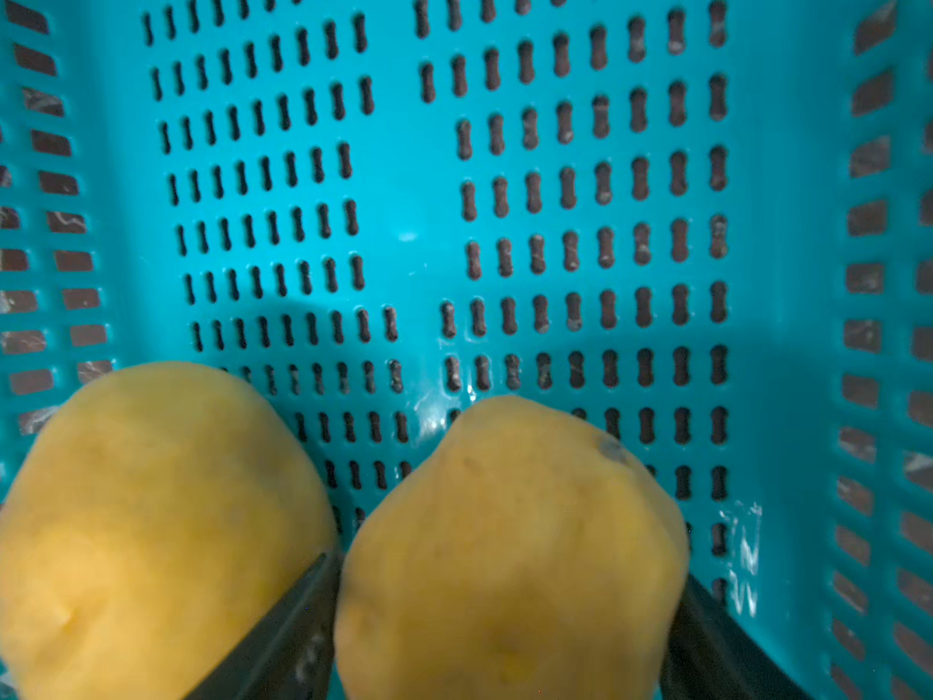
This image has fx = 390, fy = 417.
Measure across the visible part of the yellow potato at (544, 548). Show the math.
Actual size ≈ 6.5 cm
Edge pixels: (351, 548), (687, 548)
Size in the image = 687 - 351 = 336 px
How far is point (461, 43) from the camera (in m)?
0.104
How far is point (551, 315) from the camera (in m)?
0.109
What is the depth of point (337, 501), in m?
0.131
